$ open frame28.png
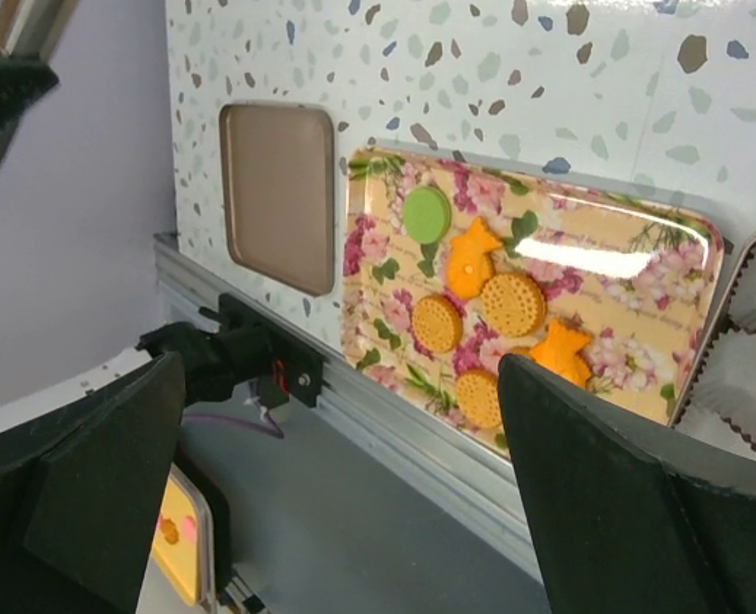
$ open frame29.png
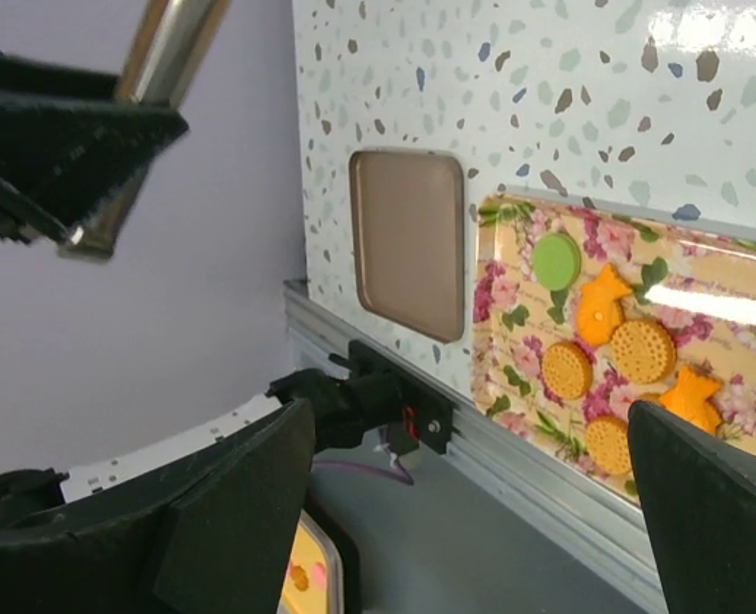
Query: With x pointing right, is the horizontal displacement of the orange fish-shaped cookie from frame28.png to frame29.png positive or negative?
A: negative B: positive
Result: B
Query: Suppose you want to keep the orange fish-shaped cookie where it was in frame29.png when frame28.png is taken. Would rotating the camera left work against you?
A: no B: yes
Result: A
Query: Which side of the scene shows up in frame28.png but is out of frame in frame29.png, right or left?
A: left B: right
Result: B
